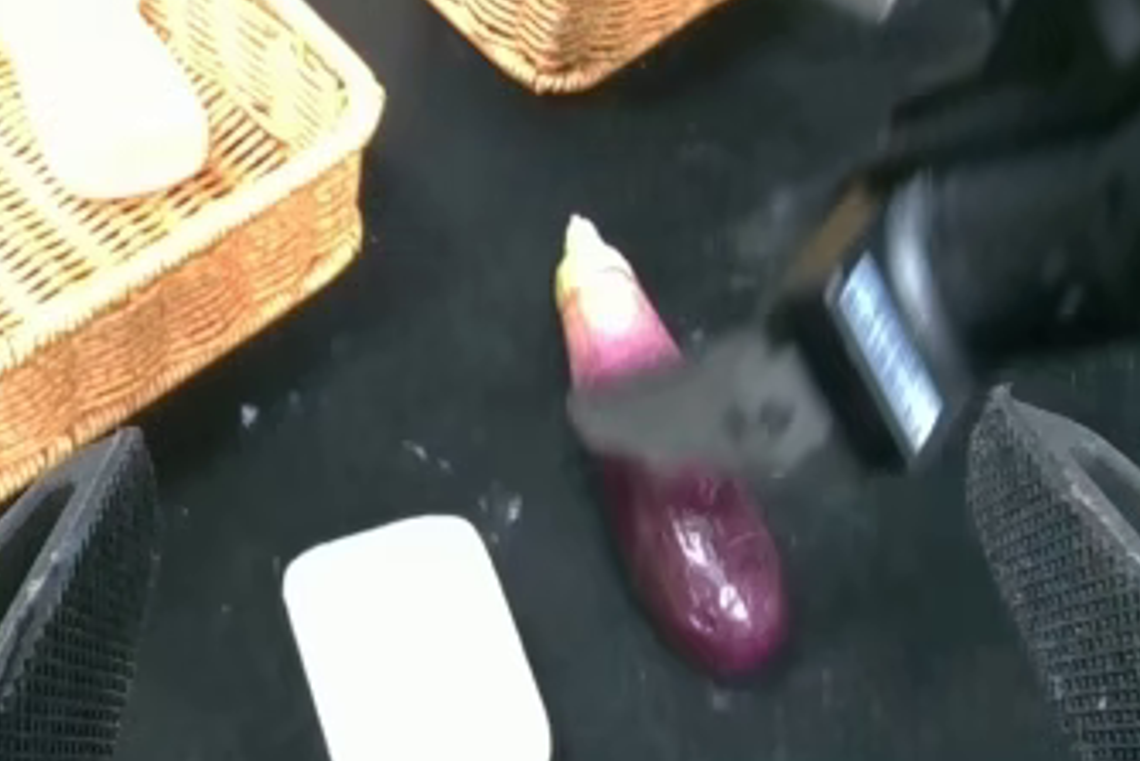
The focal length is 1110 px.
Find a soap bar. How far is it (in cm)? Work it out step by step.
Location: (110, 100)
Opposite edges: (19, 74), (152, 28)
Size in pixels = sqrt((152 - 19)^2 + (74 - 28)^2) = 141 px
Actual size: about 4.6 cm
Depth = focal length * actual size / size in pixels = 1110 * 4.6 / 141 = 36.2 cm
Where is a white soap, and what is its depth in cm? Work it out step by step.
Location: (394, 595)
Opposite edges: (319, 707), (516, 642)
Size in pixels = sqrt((516 - 319)^2 + (707 - 642)^2) = 207 px
Actual size: about 5.8 cm
Depth = focal length * actual size / size in pixels = 1110 * 5.8 / 207 = 31.1 cm
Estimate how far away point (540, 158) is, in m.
0.42
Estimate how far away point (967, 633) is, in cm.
36.3
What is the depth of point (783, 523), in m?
0.37
